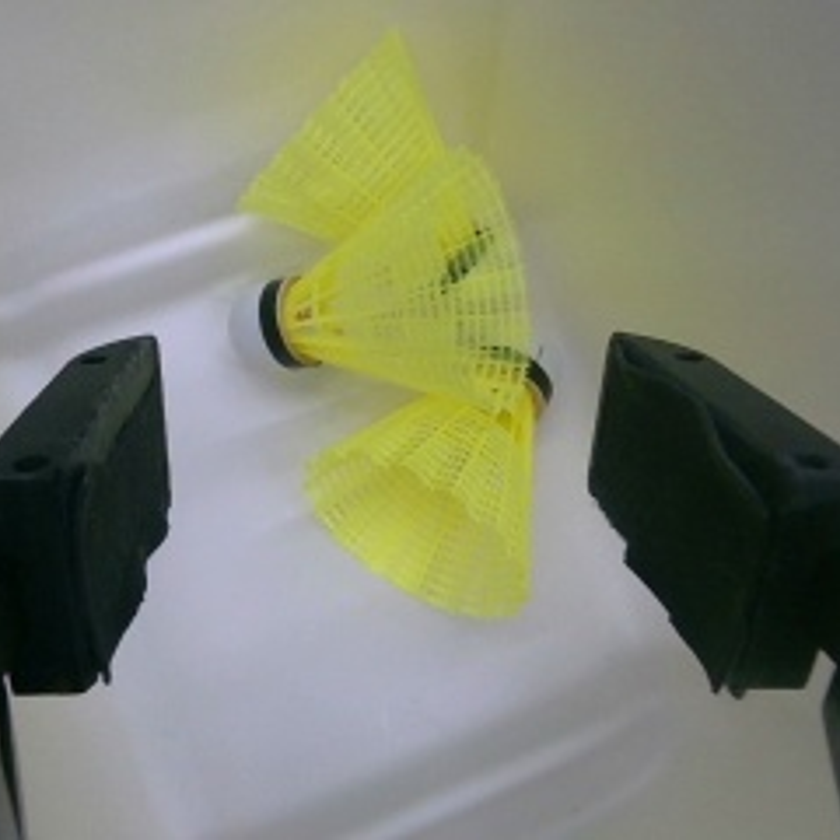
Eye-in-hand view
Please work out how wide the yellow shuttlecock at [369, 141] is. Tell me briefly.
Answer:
3.1 centimeters, roughly.
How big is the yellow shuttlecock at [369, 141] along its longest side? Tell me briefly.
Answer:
It measures roughly 5.0 centimeters.
